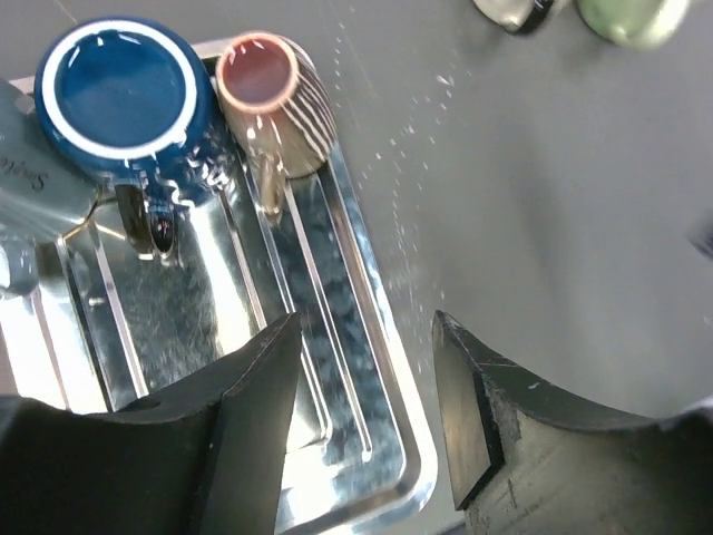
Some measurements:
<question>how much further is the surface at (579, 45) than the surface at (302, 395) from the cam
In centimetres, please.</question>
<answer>6.1</answer>
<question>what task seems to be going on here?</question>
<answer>moving mugs to or from a tray</answer>
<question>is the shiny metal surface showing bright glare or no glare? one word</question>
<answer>glare</answer>
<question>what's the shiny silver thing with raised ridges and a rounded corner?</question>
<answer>a metal drain tray</answer>
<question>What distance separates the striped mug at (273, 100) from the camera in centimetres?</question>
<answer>21.6</answer>
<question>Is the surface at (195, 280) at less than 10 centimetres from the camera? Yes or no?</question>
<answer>no</answer>
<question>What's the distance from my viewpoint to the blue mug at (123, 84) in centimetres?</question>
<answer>21.3</answer>
